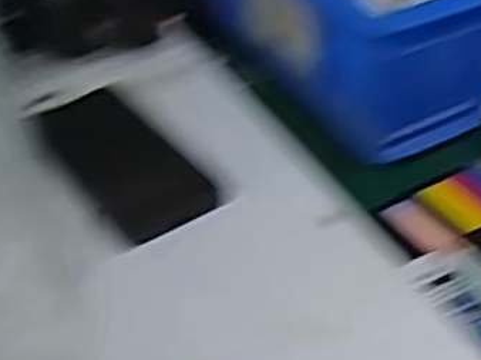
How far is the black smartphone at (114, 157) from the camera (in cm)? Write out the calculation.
Opposite edges: (58, 107), (184, 223)
Actual span across the view: about 11.5 cm
Span in the image = sqrt((184 - 58)^2 + (223 - 107)^2) = 171 px
Focal length: about 830 px
Depth = focal length * actual span / span in the image = 830 * 11.5 / 171 = 55.8 cm
